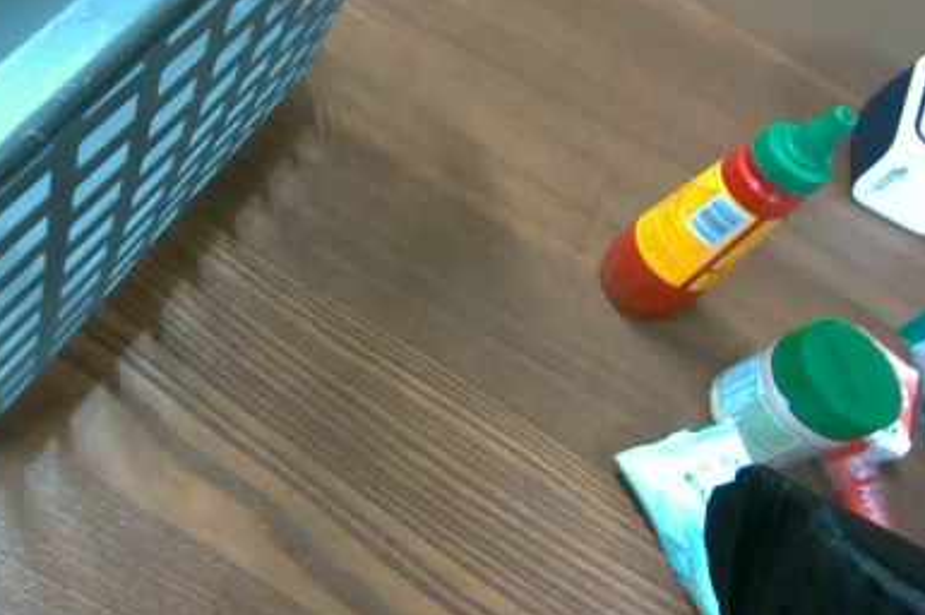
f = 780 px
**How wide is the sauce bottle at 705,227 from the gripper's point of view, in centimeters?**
4.7

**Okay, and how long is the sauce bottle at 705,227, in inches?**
7.1

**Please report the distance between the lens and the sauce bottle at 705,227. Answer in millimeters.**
438

